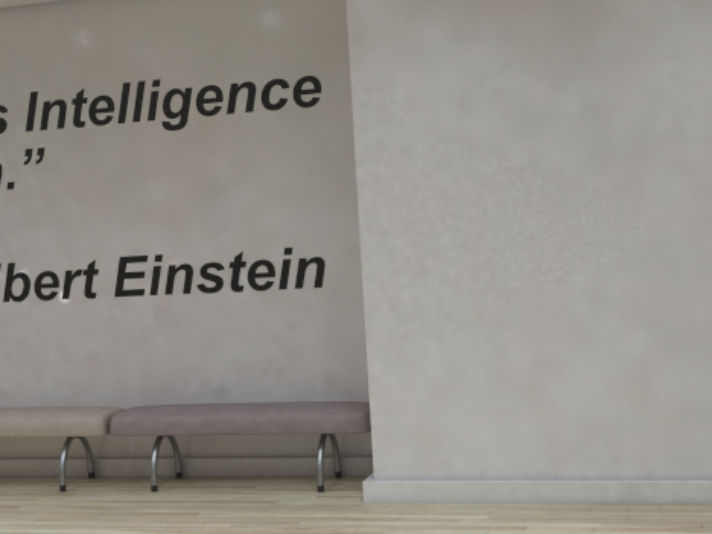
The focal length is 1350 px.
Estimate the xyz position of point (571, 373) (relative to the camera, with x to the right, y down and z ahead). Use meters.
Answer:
(1.28, 0.63, 8.21)

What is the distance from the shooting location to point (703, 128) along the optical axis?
314 inches

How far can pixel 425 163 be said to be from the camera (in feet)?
27.4

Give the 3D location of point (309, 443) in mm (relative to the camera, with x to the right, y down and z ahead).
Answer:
(-329, 1236, 9484)

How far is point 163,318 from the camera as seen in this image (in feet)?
31.8

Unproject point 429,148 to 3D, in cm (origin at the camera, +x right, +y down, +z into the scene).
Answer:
(45, -73, 835)

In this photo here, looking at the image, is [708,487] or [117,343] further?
[117,343]

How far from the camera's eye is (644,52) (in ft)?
26.4

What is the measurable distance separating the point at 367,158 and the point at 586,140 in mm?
1328

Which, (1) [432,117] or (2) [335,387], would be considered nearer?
(1) [432,117]

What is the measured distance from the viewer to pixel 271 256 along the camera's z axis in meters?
9.49

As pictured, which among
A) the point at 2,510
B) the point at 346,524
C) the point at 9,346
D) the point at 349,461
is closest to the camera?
the point at 346,524

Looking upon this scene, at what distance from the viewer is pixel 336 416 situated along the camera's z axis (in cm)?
884

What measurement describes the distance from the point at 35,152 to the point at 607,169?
167 inches

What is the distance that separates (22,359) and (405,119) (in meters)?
3.60

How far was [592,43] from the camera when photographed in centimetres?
810

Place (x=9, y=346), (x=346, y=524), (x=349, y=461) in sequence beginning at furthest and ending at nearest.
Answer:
(x=9, y=346) → (x=349, y=461) → (x=346, y=524)

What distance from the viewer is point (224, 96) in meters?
9.51

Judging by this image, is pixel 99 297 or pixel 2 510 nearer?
pixel 2 510

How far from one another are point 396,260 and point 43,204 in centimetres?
297

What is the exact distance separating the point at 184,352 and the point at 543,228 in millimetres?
2886

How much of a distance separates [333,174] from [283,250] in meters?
0.64

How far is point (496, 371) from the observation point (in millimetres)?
8316
